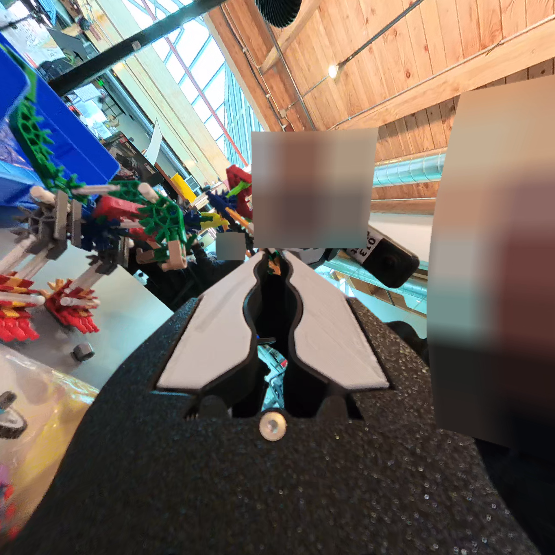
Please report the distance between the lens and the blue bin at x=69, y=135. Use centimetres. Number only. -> 27.8
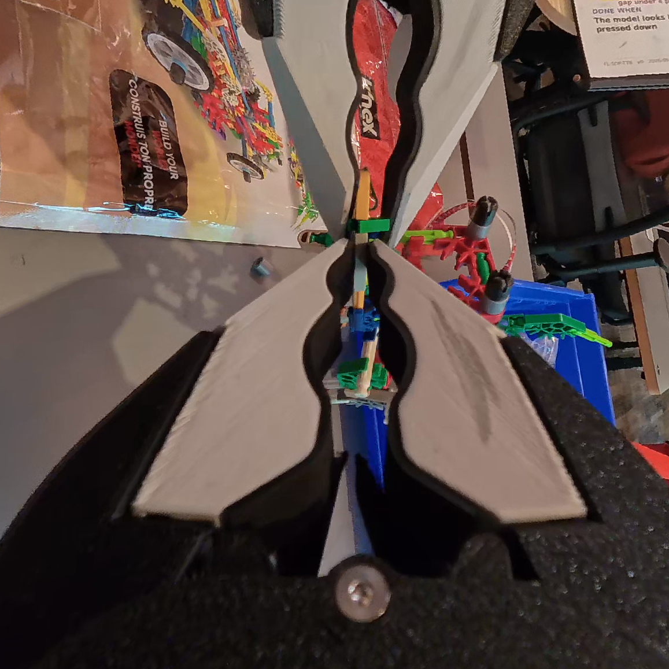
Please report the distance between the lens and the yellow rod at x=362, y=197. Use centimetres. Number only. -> 14.1
